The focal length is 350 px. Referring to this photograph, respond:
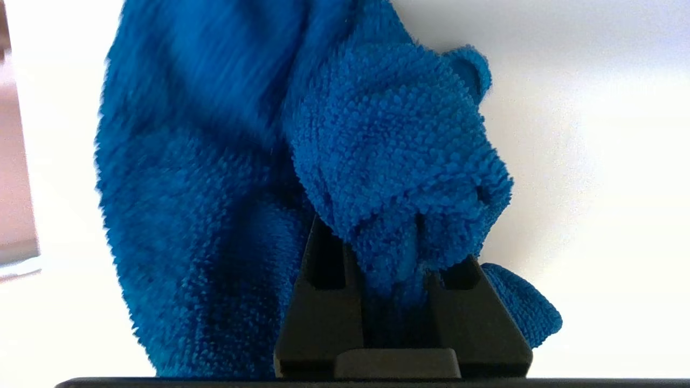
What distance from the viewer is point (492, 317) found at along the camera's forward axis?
0.246 ft

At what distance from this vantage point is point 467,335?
2.83 inches

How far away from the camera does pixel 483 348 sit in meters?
0.069
